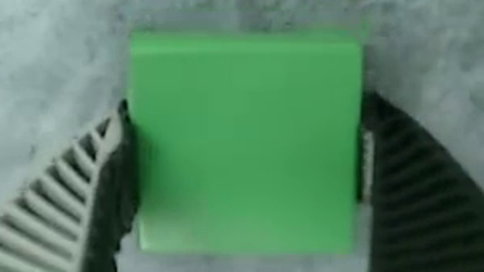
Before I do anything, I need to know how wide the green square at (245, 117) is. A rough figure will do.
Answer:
4 centimetres
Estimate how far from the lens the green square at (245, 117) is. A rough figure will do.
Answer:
11 centimetres
